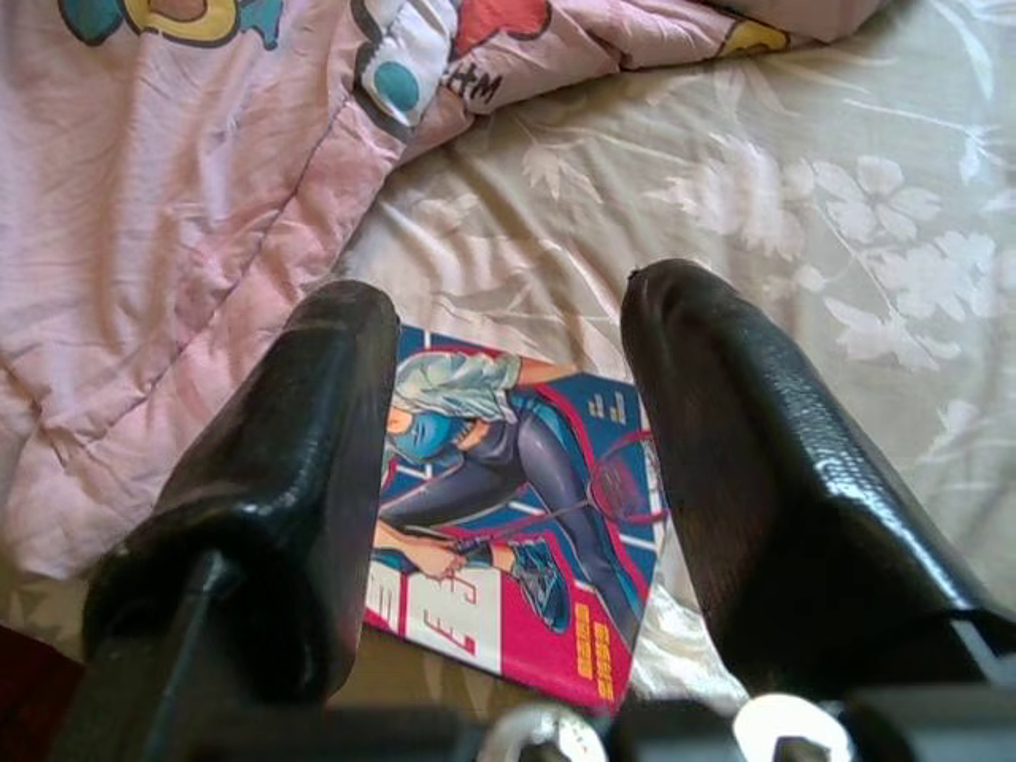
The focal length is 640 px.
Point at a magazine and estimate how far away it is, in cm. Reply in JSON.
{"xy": [508, 507], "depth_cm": 29.8}
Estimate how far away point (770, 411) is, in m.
0.062
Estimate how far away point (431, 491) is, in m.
0.304
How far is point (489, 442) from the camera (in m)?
0.314
